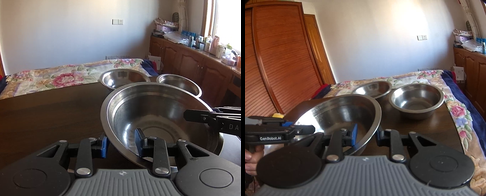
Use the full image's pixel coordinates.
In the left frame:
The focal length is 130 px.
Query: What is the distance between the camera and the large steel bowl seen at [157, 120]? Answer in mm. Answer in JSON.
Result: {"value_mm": 232}
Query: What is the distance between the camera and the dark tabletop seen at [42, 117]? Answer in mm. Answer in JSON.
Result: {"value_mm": 276}
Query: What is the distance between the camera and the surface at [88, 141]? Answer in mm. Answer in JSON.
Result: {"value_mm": 94}
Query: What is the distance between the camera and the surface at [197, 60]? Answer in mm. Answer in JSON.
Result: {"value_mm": 1270}
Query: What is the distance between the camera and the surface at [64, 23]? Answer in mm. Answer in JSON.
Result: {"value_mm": 1619}
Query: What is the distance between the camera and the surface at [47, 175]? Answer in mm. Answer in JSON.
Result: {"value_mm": 51}
